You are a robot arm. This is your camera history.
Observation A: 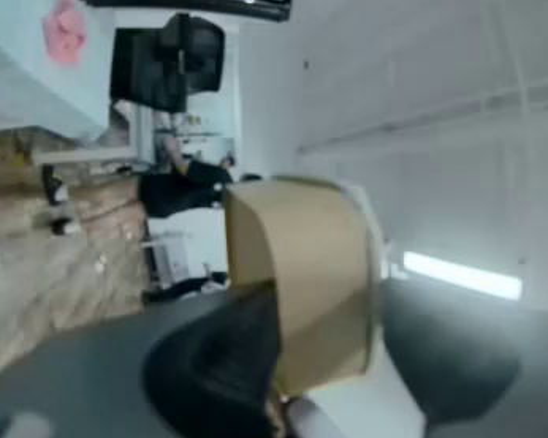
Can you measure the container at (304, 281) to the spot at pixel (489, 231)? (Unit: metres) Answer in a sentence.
The container at (304, 281) and the spot at pixel (489, 231) are 2.64 m apart.
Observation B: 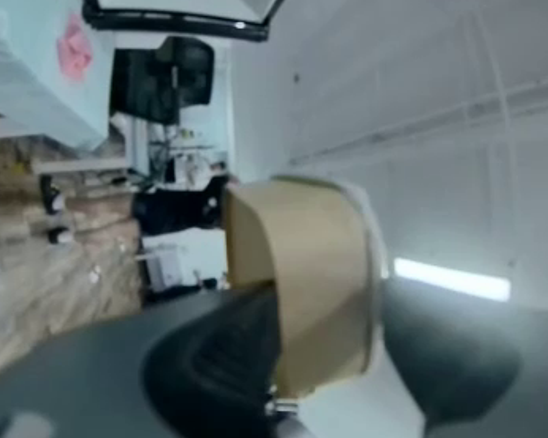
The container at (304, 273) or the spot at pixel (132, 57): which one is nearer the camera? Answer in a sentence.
Between the container at (304, 273) and the spot at pixel (132, 57), the one closer to the camera is the container at (304, 273).
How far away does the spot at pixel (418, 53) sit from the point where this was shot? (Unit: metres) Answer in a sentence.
The scene depth at the spot at pixel (418, 53) is 1.90 m.
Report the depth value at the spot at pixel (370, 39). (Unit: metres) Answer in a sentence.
The spot at pixel (370, 39) lies at roughly 2.45 m from the camera.
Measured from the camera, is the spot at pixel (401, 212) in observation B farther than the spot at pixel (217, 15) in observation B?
Yes
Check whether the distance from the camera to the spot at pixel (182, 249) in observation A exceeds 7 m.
No
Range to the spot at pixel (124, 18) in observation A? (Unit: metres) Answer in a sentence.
The spot at pixel (124, 18) in observation A lies at roughly 0.39 m from the camera.
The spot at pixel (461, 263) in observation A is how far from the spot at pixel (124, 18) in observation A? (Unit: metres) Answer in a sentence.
The spot at pixel (461, 263) in observation A lies at a distance from the spot at pixel (124, 18) in observation A of about 3.07 m.
